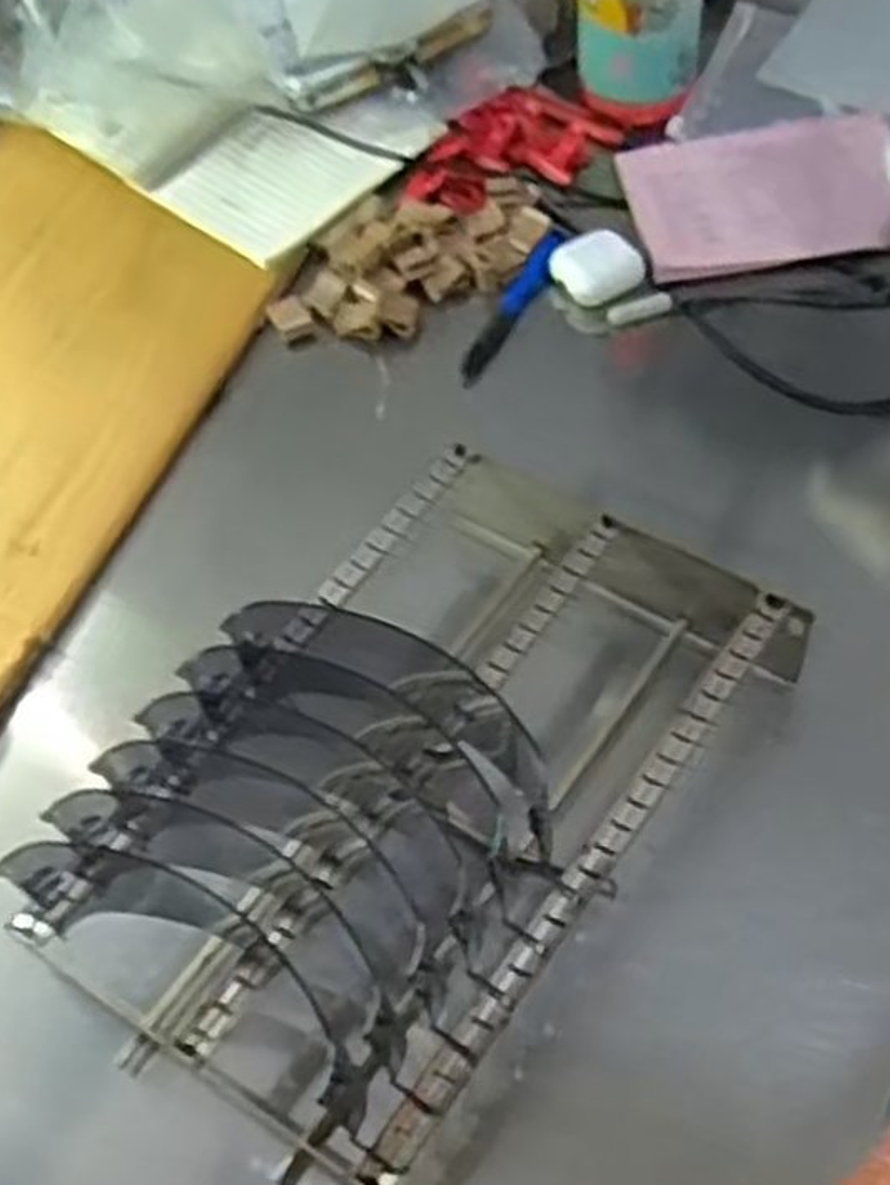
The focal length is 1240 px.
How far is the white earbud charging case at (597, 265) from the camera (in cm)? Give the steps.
Edge pixels: (548, 269), (646, 269)
True size parallel to the image plane ~ 5.8 cm
Size in pixels = 646 - 548 = 98 px
Depth = focal length * true size / size in pixels = 1240 * 5.8 / 98 = 73.4 cm
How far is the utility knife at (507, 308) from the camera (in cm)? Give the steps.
Edge pixels: (565, 234), (461, 382)
True size parallel to the image plane ~ 10.7 cm
Size in pixels = sqrt((565 - 461)**2 + (382 - 234)**2) = 181 px
Depth = focal length * true size / size in pixels = 1240 * 10.7 / 181 = 73.3 cm
